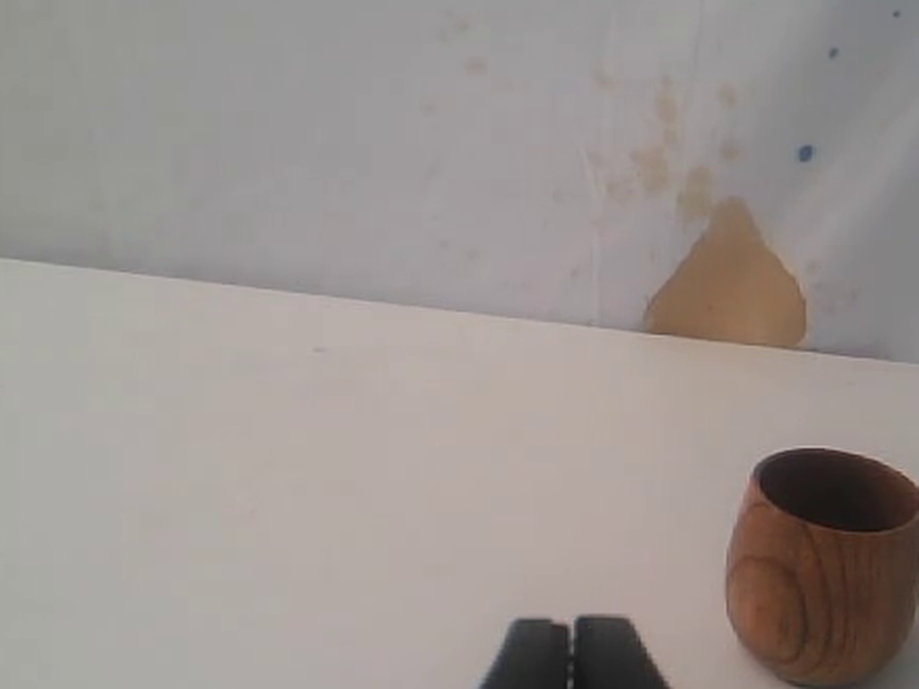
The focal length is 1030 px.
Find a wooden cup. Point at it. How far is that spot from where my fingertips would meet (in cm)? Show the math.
Where the fingertips would meet: at (567, 674), depth ~ 12.0 cm
Wooden cup: at (830, 564), depth ~ 30.6 cm
Ahead = object depth - fingertip depth = 30.6 - 12.0 = 18.6 cm
Right of the fingertips ~ 8.0 cm
Down from the fingertips ~ 1.7 cm
Straight-line distance = sqrt(ahead**2 + right**2 + down**2) = sqrt(18.6**2 + 8.0**2 + 1.7**2) = 20.3 cm
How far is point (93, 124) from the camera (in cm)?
63.8
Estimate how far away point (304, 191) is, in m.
0.631
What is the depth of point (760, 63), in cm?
54.5
